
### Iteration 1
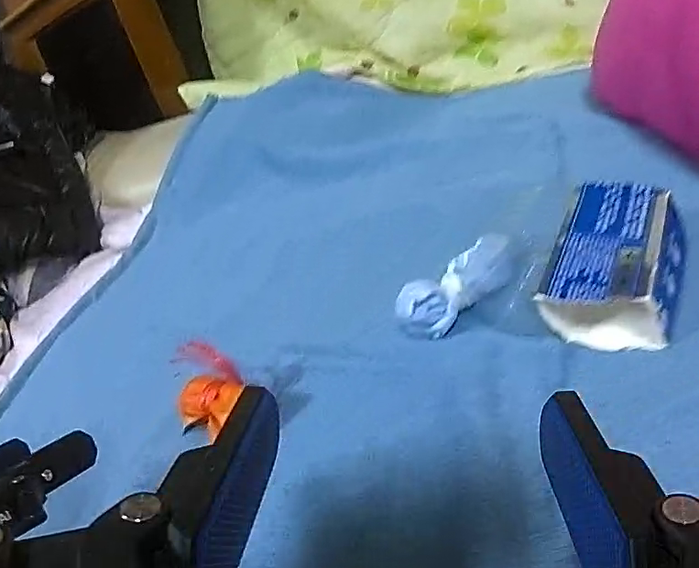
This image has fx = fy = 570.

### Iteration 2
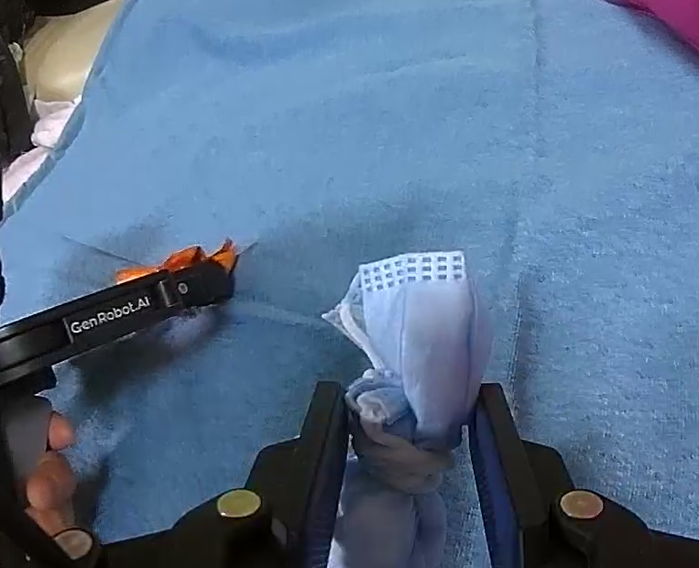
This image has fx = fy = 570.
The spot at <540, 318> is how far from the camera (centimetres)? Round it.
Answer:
21 centimeters
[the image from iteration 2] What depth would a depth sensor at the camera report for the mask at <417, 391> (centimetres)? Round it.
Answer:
12 centimeters
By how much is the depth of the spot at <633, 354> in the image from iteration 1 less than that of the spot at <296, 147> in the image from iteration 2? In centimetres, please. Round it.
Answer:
11 centimeters
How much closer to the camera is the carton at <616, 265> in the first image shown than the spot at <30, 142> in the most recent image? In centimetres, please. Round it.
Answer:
39 centimeters
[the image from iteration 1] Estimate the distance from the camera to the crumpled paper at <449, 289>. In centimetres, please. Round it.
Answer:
32 centimeters
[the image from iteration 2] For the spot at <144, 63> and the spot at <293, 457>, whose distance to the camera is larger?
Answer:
The spot at <144, 63>
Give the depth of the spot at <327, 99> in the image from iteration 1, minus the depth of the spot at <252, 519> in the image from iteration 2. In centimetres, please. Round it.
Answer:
63 centimeters
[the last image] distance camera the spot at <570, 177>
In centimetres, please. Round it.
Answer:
25 centimeters
